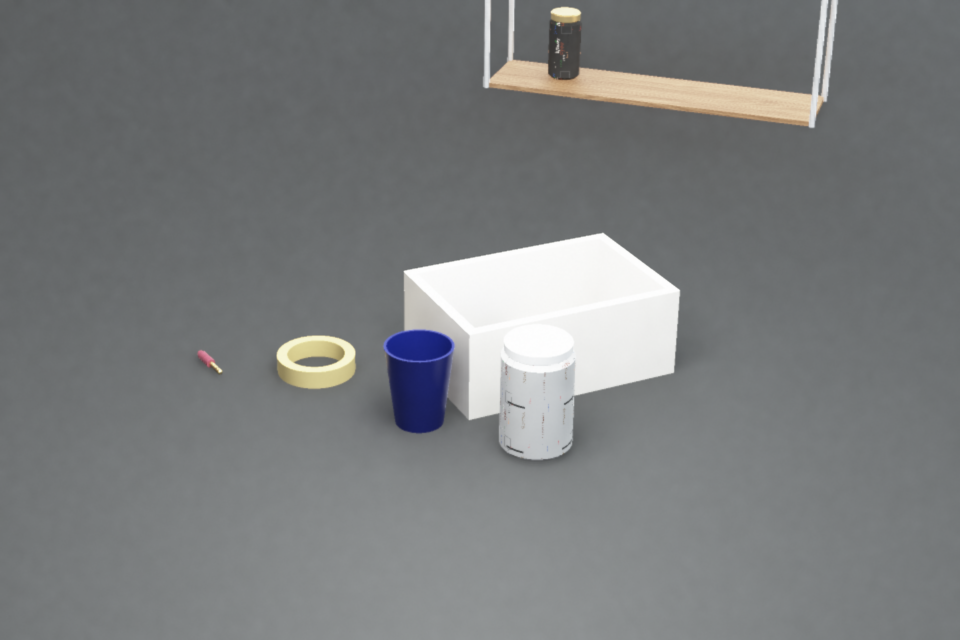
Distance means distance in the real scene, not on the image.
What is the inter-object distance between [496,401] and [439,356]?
0.09 meters

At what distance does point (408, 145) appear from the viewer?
298.8 centimetres

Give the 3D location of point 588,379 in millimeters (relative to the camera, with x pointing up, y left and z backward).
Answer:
(-77, -140, -2192)

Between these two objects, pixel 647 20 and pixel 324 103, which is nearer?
pixel 324 103

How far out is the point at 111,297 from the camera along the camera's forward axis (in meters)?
2.43

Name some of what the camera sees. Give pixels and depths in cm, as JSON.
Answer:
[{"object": "jar", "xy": [537, 392], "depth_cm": 199.8}]

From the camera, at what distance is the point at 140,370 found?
2.24 metres

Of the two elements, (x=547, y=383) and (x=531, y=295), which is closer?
(x=547, y=383)

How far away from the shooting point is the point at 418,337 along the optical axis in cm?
212.1

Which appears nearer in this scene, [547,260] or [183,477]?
[183,477]

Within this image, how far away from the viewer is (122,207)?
8.937 ft

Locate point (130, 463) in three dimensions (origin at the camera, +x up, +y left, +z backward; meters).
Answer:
(-0.171, 0.416, -2.031)

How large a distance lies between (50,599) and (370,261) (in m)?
0.90

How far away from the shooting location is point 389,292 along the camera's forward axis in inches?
96.77

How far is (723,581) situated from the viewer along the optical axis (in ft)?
6.01

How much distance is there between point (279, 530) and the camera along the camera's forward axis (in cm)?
190.8

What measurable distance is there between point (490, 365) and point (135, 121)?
4.026 feet

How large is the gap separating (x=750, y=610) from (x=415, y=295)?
660 mm
